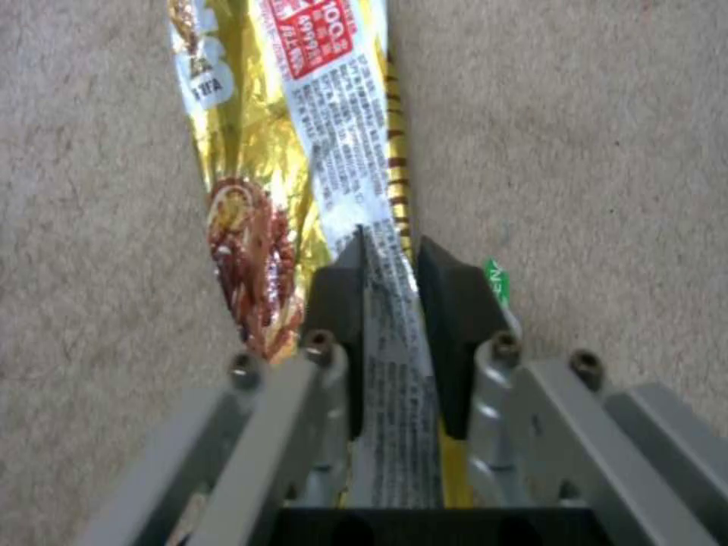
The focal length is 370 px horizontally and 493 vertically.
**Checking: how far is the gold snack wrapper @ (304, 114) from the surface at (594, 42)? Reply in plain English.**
It's about 123 millimeters.

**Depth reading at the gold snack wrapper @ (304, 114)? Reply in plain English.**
Roughly 129 millimeters from the viewpoint.

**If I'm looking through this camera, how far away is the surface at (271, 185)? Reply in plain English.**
Around 128 millimeters.

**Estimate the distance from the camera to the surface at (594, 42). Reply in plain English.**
152 millimeters from the camera.

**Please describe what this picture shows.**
A robotic gripper with dark fingertips is positioned over a shiny gold wrapper printed with Chinese text, which lies on a brownish-grey surface.

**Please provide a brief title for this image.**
Gripper Over a Shiny Wrapper

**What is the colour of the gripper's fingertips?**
Black

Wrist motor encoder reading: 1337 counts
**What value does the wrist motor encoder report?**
1337 counts

